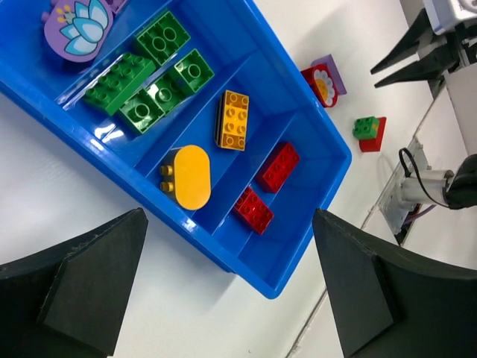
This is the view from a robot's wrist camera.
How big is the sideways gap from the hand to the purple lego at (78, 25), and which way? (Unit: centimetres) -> left 12.0
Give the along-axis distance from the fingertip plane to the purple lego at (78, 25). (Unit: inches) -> 6.2
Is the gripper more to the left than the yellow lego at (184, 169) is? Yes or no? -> No
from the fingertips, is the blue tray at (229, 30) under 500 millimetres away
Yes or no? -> Yes
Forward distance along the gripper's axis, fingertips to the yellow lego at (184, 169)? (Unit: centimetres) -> 10.6
